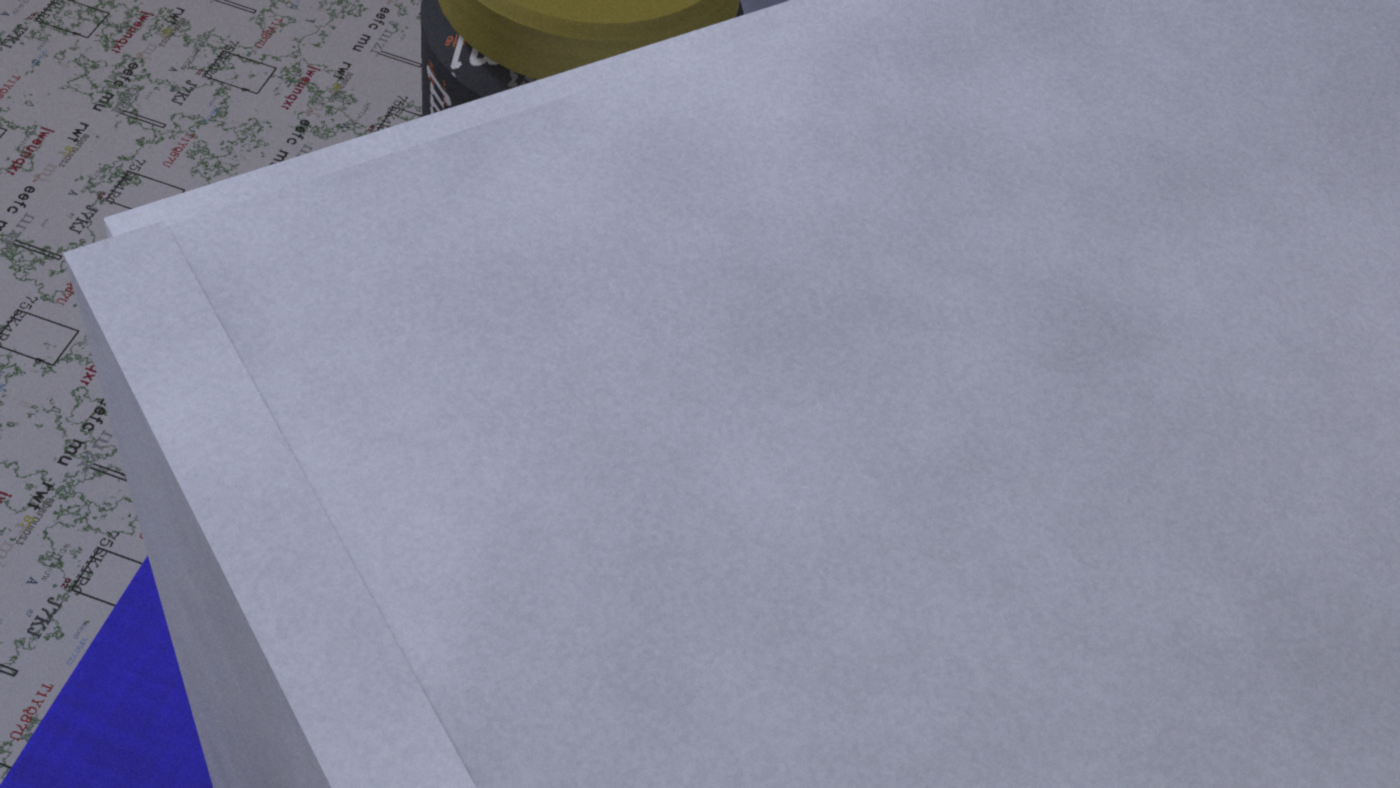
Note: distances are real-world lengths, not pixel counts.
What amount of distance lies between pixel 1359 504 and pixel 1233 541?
0.02 m

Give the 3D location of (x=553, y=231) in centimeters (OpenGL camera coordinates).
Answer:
(-1.7, 1.9, -18.8)

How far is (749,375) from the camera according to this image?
0.18m

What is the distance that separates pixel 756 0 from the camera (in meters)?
0.38

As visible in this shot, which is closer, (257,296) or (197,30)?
(257,296)

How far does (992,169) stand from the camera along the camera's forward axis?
20.3cm

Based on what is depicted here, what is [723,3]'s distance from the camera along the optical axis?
0.931 ft

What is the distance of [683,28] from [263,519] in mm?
146

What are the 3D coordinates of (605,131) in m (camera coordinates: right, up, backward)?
(-0.012, 0.032, -0.199)

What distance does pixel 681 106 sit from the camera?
203mm

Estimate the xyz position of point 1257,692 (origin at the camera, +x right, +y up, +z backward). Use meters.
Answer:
(0.056, -0.030, -0.163)

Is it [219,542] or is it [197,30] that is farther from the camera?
[197,30]

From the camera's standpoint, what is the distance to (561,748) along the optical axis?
0.15m

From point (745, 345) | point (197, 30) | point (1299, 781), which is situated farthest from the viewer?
point (197, 30)

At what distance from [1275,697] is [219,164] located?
147.3cm

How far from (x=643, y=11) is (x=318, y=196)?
105 millimetres

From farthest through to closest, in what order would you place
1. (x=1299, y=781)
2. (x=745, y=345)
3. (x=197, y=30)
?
(x=197, y=30) > (x=745, y=345) > (x=1299, y=781)

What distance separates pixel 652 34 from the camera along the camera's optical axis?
27.6cm

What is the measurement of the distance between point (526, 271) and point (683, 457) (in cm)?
3.0

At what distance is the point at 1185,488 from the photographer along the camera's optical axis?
177mm

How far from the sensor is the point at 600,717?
0.501ft

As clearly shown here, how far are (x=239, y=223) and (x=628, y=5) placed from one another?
4.42 inches
